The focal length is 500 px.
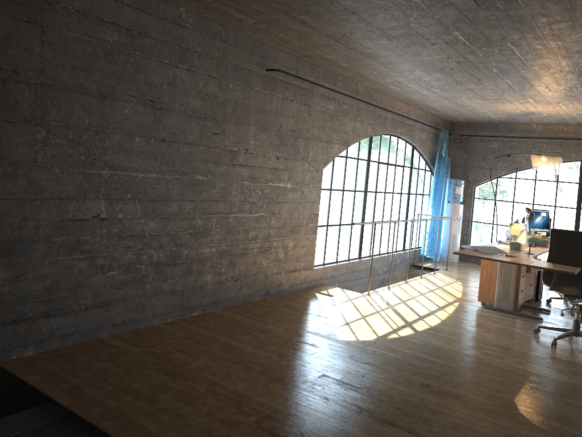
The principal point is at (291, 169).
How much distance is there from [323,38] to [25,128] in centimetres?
253

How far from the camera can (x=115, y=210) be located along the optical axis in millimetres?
3624

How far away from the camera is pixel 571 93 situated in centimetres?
574

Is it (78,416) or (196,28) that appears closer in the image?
(78,416)

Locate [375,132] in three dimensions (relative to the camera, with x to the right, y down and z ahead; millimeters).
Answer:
(1170, -515, 6910)

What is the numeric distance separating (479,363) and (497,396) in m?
0.58

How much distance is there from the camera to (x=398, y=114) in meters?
7.12

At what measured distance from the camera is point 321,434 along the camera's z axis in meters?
2.54

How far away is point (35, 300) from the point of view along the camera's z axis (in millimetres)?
3191

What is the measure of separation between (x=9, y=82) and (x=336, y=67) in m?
3.47

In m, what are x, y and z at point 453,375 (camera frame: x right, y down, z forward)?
(1.14, 1.44, 3.52)

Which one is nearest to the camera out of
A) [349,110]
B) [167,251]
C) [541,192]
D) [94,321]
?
[94,321]

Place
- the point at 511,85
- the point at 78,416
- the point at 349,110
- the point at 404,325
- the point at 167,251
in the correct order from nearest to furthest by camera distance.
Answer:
1. the point at 78,416
2. the point at 167,251
3. the point at 404,325
4. the point at 511,85
5. the point at 349,110

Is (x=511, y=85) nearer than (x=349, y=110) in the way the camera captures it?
Yes

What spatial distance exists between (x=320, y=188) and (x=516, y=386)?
9.81 feet

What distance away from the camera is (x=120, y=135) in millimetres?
3607

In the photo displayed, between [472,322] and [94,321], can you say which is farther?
[472,322]

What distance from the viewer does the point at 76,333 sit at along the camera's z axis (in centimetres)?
344

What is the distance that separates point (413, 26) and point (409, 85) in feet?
7.87

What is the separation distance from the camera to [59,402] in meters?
2.61

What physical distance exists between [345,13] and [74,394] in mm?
3015

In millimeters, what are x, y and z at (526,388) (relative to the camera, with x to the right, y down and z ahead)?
(1597, 1484, 3400)

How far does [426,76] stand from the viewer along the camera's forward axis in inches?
220
